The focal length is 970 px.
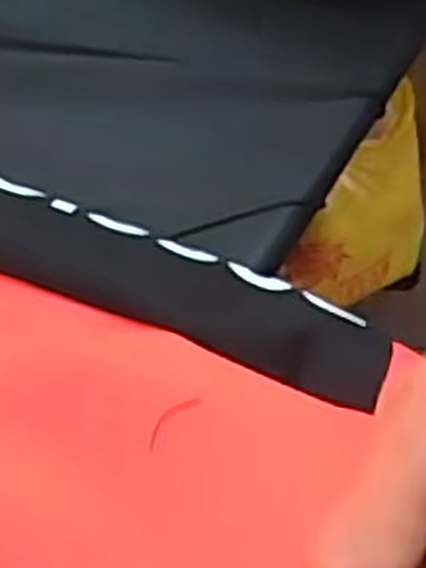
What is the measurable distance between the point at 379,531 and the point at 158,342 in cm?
13.6

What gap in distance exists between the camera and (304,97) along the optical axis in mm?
474

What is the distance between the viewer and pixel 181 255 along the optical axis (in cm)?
35.9

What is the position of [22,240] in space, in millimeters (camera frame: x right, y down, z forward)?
(-67, -15, 340)

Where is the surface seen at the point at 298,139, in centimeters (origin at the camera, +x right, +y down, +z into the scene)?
(4.0, -6.8, 47.3)

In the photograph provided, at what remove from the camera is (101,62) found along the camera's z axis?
0.469 m

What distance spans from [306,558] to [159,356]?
8.3 cm

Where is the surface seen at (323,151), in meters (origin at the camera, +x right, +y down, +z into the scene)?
(0.052, -0.063, 0.474)

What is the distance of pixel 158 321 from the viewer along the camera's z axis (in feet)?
1.092

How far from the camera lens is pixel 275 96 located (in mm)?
471

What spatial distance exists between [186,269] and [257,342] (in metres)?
0.038

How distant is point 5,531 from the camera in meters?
0.280

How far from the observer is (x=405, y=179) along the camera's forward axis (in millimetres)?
757

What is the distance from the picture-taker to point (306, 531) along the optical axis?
0.921ft

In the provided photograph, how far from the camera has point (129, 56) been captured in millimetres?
476

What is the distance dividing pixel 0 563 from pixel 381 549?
12.4 cm
